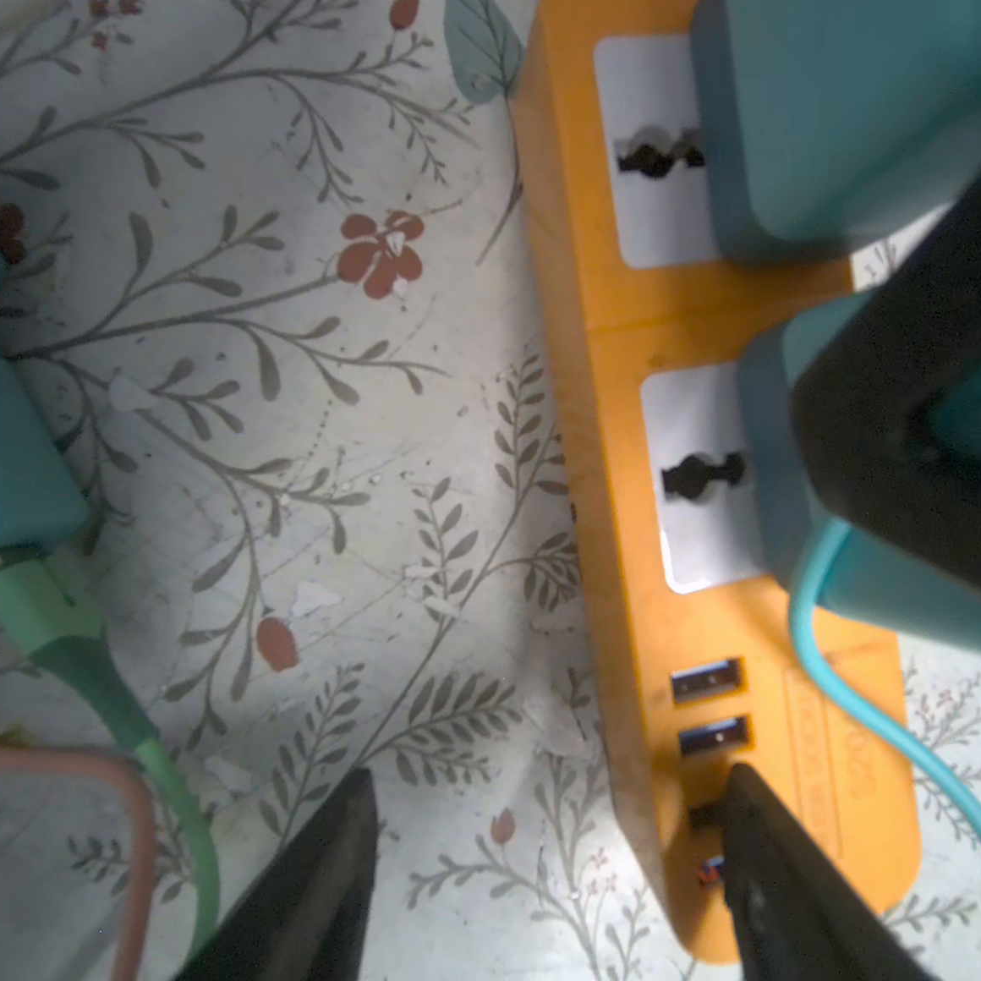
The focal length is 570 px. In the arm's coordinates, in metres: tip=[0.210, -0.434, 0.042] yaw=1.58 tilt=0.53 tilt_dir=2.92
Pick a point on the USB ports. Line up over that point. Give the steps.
USB ports: at (708, 677)
Going straight down, the gripper lands at: (527, 727)
Error right in the picture ~ 0.027 m
Error up in the picture ~ 0.018 m
Picture right, in the arm's axes = (cos(yaw), sin(yaw)) = (cos(1.58), sin(1.58)) = (-0.009, 1.000)
Picture up, in the arm's axes = (-sin(yaw), cos(yaw)) = (-1.000, -0.009)
Move = error right * picture right + error up * picture up = 0.027 * (-0.009, 1.000) + 0.018 * (-1.000, -0.009) = (-0.018, 0.027) m
New position = tip + move = (0.210, -0.434) + (-0.018, 0.027) = (0.192, -0.407) m
Length of the move = sqrt((-0.018)**2 + 0.027**2) = 0.032 m
Lined up before the move (within 0.02 m)? 0.032 >= 0.02, so no
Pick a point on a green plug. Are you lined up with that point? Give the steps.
Green plug: at (40, 598)
Going straight down, the gripper lands at: (527, 727)
Error right in the picture ~ -0.084 m
Error up in the picture ~ 0.031 m
Picture right, in the arm's axes = (cos(yaw), sin(yaw)) = (cos(1.58), sin(1.58)) = (-0.009, 1.000)
Picture up, in the arm's axes = (-sin(yaw), cos(yaw)) = (-1.000, -0.009)
Move = error right * picture right + error up * picture up = -0.084 * (-0.009, 1.000) + 0.031 * (-1.000, -0.009) = (-0.030, -0.084) m
New position = tip + move = (0.210, -0.434) + (-0.030, -0.084) = (0.180, -0.518) m
Length of the move = sqrt((-0.030)**2 + (-0.084)**2) = 0.089 m
Lined up (within 0.02 m)? 0.089 >= 0.02, so no
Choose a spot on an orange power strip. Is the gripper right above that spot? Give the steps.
Orange power strip: at (618, 336)
Going straight down, the gripper lands at: (527, 727)
Error right in the picture ~ 0.011 m
Error up in the picture ~ 0.070 m
Picture right, in the arm's axes = (cos(yaw), sin(yaw)) = (cos(1.58), sin(1.58)) = (-0.009, 1.000)
Picture up, in the arm's axes = (-sin(yaw), cos(yaw)) = (-1.000, -0.009)
Move = error right * picture right + error up * picture up = 0.011 * (-0.009, 1.000) + 0.070 * (-1.000, -0.009) = (-0.070, 0.010) m
New position = tip + move = (0.210, -0.434) + (-0.070, 0.010) = (0.140, -0.424) m
Length of the move = sqrt((-0.070)**2 + 0.010**2) = 0.071 m
Lined up (within 0.02 m)? 0.071 >= 0.02, so no
